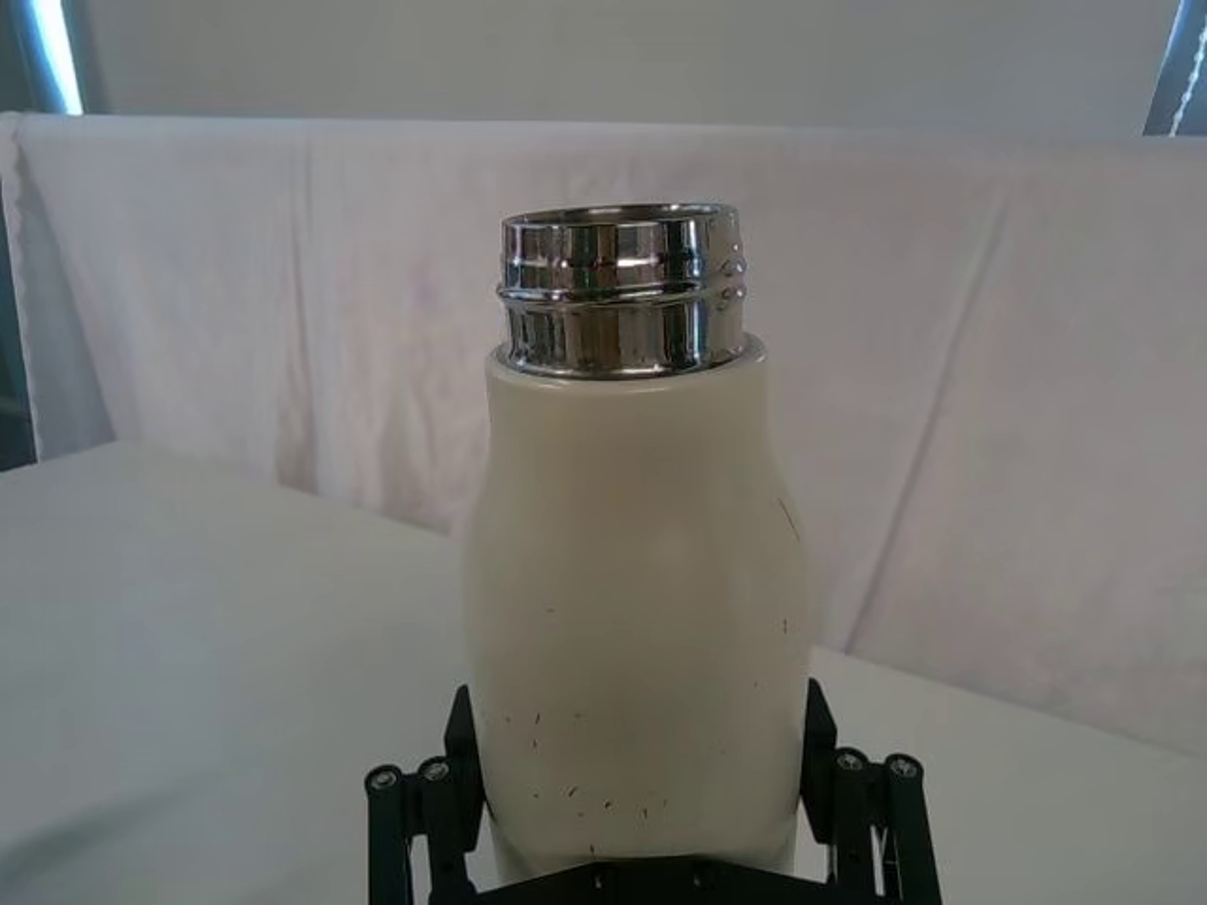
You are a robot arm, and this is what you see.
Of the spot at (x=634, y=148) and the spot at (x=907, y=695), the spot at (x=907, y=695) is lower.
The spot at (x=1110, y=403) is 0.17 m above the table.
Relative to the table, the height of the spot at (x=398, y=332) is 0.14 m.
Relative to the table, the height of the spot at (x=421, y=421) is 0.07 m.
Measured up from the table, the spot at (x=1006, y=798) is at 0.00 m.
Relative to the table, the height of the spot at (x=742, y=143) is 0.30 m.
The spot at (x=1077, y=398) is 0.17 m above the table.
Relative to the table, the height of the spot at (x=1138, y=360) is 0.20 m.
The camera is 0.27 m above the table.
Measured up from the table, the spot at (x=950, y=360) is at 0.18 m.
